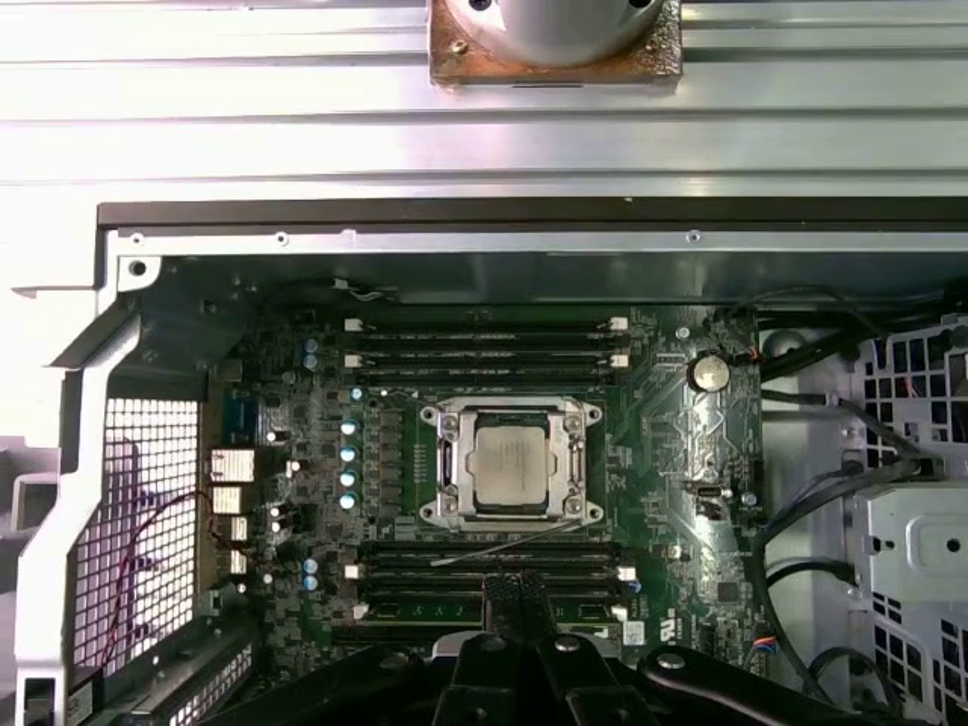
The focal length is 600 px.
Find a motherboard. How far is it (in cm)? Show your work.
Location: (583, 437)
Edges: (247, 495), (761, 474)
Size in pixels = sqrt((761 - 247)^2 + (495 - 474)^2) = 514 px
Physical size ≈ 28.6 cm
Depth = focal length * physical size / size in pixels = 600 * 28.6 / 514 = 33.4 cm
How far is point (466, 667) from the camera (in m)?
0.102
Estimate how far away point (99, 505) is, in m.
0.210
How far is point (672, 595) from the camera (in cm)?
33.5
